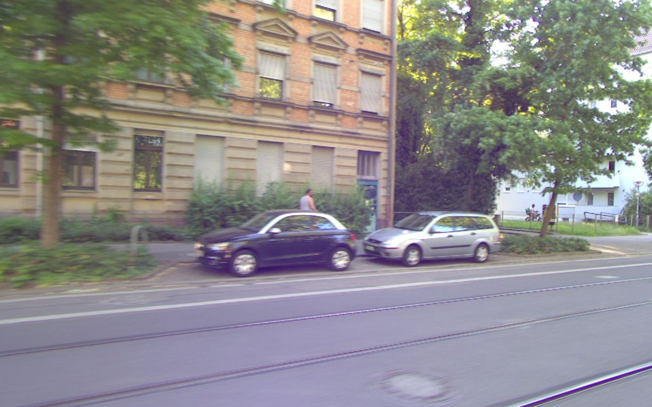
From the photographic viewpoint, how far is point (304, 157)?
18.1 metres

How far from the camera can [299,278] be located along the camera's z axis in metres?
9.50

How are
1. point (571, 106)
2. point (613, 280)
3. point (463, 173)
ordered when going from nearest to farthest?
point (613, 280) → point (571, 106) → point (463, 173)

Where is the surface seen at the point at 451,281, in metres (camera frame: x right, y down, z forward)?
(2.47, 1.47, 8.73)

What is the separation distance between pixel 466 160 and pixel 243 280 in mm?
15115

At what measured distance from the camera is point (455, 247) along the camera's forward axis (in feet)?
43.1

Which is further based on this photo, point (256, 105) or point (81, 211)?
point (256, 105)

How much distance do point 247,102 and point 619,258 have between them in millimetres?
13665

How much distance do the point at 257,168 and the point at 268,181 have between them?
1480 mm

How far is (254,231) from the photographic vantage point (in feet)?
33.5

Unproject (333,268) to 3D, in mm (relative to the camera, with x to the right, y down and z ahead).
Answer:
(196, 1530, 10937)

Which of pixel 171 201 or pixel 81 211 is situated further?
pixel 171 201

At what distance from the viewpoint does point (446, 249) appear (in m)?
12.9

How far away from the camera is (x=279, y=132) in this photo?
57.4ft

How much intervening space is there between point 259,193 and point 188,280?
6926 millimetres

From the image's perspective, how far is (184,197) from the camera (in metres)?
15.8

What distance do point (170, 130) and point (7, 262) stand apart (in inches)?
304

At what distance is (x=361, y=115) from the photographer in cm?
1937

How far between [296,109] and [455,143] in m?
8.45

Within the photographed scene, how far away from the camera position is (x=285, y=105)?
57.5 feet

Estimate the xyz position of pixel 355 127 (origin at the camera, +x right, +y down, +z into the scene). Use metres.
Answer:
(1.27, -3.11, 19.24)

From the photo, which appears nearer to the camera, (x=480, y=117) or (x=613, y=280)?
(x=613, y=280)

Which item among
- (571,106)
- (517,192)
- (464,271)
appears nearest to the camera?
(464,271)
